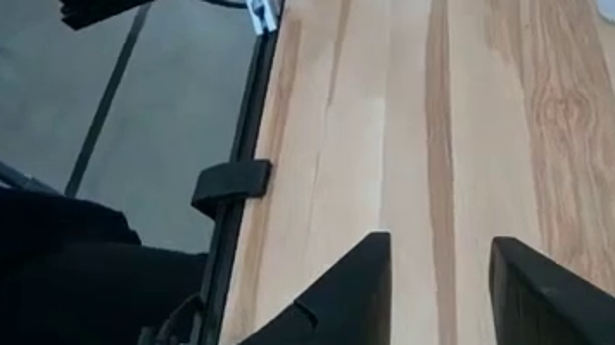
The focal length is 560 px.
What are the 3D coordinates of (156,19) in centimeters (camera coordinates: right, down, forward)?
(-59.7, -61.7, 235.6)

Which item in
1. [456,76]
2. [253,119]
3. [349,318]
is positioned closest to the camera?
[349,318]

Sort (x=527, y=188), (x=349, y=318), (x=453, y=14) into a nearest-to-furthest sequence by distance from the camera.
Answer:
(x=349, y=318) → (x=527, y=188) → (x=453, y=14)

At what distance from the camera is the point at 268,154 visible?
38.8 centimetres

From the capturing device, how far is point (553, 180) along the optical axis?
0.268 m

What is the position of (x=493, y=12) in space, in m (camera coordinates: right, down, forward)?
(0.120, -0.103, 0.346)

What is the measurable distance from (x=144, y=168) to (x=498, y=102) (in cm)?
166.4

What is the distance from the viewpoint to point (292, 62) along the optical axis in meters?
0.426

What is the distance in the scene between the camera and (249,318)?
0.326m

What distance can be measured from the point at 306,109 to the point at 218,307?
142mm

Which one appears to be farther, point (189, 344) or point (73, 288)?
point (73, 288)

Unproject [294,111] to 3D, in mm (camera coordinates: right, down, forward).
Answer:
(-8, -43, 396)

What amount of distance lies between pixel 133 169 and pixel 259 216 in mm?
1600

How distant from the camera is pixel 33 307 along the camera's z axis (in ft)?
2.410

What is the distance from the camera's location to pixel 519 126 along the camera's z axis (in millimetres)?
294

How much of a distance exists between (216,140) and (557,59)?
1.491m

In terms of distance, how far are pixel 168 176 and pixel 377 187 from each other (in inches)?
59.26

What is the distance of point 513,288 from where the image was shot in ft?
0.279

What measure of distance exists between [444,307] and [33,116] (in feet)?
8.102

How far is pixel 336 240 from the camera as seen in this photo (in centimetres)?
32.1

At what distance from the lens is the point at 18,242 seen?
772mm

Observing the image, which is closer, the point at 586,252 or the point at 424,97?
the point at 586,252

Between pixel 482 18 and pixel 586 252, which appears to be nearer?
pixel 586 252
